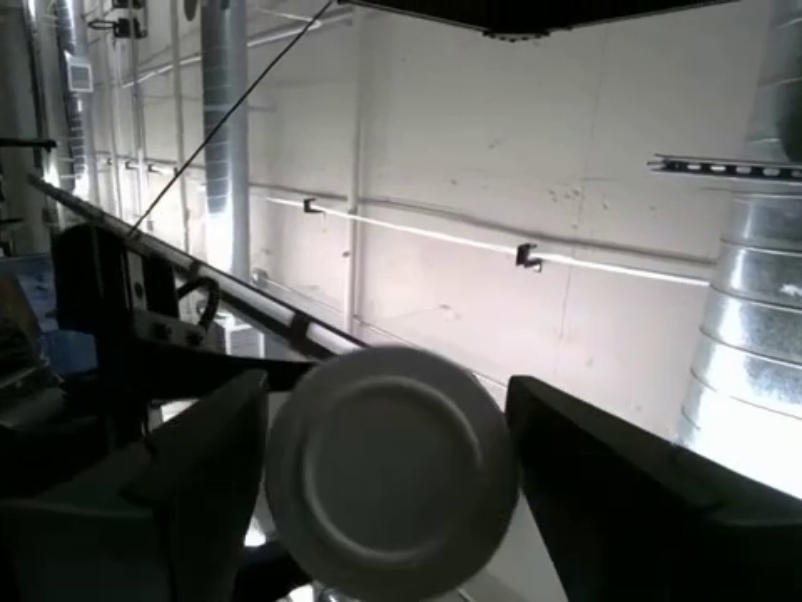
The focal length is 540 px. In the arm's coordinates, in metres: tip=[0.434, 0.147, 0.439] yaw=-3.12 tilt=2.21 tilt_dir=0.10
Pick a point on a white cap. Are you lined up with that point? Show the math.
White cap: at (388, 469)
Spot straight below the gripper: (298, 429)
Gap right in the image ≈ 0.014 m
Gap up in the image ≈ 0.005 m (as if seen from straight overhead; perspective puts the point's pixel below the landing spot)
Image right, in the arm's axes = (cos(yaw), sin(yaw)) = (cos(-3.12), sin(-3.12)) = (-1.000, -0.022)
Image up, in the arm's axes = (-sin(yaw), cos(yaw)) = (0.022, -1.000)
Move = gap right · image right + gap up · image up = 0.014 · (-1.000, -0.022) + 0.005 · (0.022, -1.000) = (-0.014, -0.005) m
Target = tip + move = (0.434, 0.147) + (-0.014, -0.005) = (0.420, 0.142) m
Distance to move = √((-0.014)² + (-0.005)²) = 0.015 m
Lined up (within 0.02 m)? 0.015 < 0.02, so yes
